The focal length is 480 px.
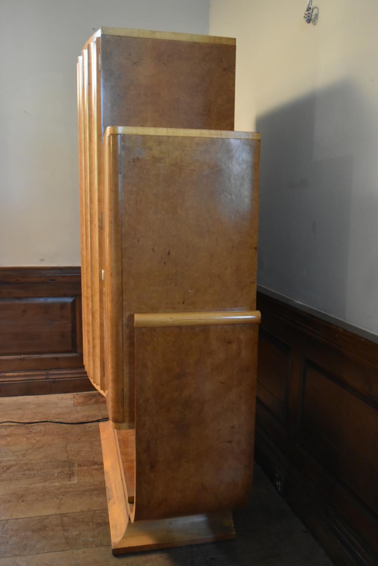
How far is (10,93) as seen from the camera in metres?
2.79

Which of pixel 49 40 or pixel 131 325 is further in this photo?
pixel 49 40

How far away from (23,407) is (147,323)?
178 centimetres

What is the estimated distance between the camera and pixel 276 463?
6.69 feet

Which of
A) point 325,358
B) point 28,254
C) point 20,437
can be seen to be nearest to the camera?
point 325,358

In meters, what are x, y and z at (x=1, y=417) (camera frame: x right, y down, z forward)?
(-1.05, 0.76, 2.69)

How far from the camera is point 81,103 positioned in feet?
6.21

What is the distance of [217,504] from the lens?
158cm

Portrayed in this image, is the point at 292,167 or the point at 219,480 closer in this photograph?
the point at 219,480

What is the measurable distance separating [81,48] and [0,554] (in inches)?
101

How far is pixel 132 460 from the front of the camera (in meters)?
1.94

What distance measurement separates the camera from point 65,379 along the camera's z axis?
3.04 meters

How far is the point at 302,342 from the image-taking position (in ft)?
6.02

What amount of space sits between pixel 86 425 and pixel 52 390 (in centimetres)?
53

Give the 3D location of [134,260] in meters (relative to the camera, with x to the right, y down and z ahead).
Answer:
(-0.16, -0.06, 1.40)

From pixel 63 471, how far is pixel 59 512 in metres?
0.30

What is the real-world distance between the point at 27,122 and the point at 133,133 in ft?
5.83

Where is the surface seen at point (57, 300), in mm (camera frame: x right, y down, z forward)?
(-823, 108, 3006)

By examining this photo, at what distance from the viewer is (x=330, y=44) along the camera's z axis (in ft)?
5.38

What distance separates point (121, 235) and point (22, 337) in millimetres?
1891

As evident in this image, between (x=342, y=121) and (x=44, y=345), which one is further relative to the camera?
(x=44, y=345)

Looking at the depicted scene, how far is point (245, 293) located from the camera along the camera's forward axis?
58.7 inches

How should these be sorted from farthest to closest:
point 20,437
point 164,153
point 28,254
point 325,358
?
point 28,254 → point 20,437 → point 325,358 → point 164,153
